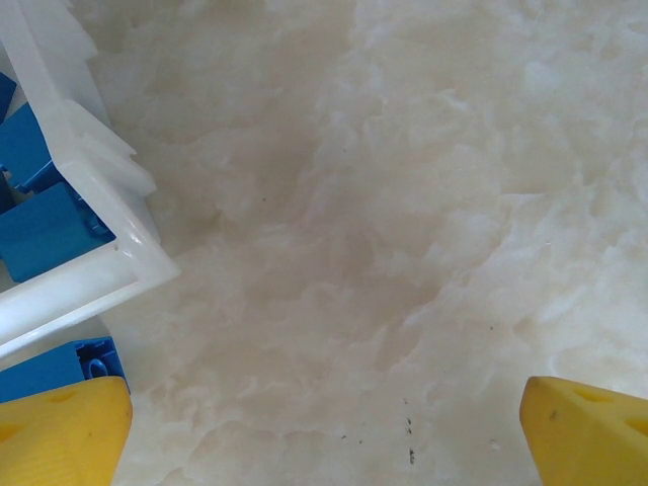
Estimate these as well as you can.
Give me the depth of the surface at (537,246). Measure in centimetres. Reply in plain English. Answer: Around 20.4 cm.
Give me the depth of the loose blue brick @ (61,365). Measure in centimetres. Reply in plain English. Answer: Around 17.2 cm.
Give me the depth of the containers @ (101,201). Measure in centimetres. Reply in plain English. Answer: Around 14.8 cm.
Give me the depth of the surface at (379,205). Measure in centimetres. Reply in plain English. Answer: Around 21.0 cm.
